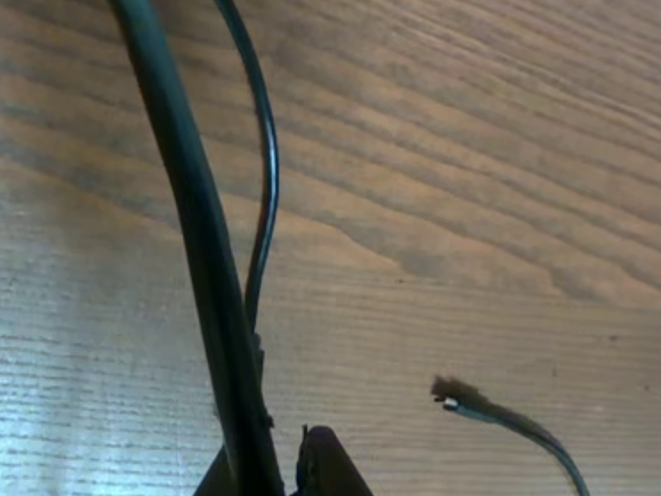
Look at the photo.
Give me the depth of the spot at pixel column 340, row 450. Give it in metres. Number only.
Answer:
0.083
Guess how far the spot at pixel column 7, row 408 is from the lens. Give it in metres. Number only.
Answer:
0.182
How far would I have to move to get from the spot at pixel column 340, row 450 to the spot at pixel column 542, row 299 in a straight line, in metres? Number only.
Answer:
0.213
